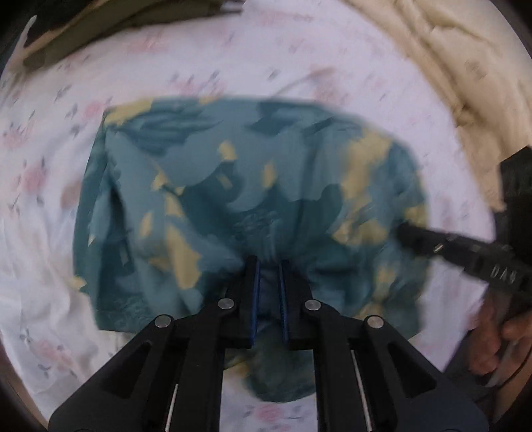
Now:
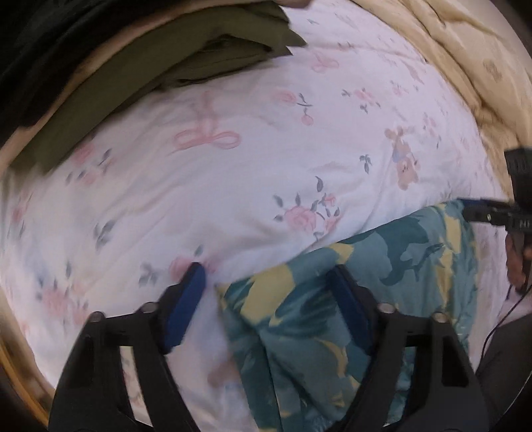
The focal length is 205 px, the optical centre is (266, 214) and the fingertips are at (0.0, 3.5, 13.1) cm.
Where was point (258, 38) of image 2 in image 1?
out of view
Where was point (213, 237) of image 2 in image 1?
[121, 90]
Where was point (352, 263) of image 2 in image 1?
[209, 113]
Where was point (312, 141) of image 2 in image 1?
[223, 53]
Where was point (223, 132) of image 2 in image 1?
[159, 45]
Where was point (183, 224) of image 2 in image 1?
[108, 85]
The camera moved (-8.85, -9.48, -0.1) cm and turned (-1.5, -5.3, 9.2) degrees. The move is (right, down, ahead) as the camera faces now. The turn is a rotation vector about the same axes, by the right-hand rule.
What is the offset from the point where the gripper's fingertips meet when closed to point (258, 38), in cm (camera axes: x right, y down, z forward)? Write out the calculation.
In image 1: out of view, so can't triangulate
Depth by eye ≈ 12.2 cm
Right of the camera ≈ -0.6 cm
Down from the camera ≈ -14.5 cm
Offset = (right, down, depth) - fingertips = (-0.6, -14.5, 12.2) - (0.0, 3.5, 13.1) = (-0.6, -18.0, -0.9) cm
If I closed now, would that point be between the fingertips? no
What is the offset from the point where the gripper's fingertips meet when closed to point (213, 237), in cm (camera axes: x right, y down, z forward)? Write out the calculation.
In image 1: (121, 90)
Lens distortion: too large to triangulate
Depth by eye ≈ 12.0 cm
Right of the camera = (x - centre x) × depth / focal length = (213 - 266) × 12.0 / 205 = -3.1 cm
Down from the camera = (y - centre y) × depth / focal length = (237 - 214) × 12.0 / 205 = 1.3 cm
Offset = (right, down, depth) - fingertips = (-3.1, 1.3, 12.0) - (0.0, 3.5, 13.1) = (-3.1, -2.2, -1.1) cm
If I closed now, would that point be between the fingertips? no
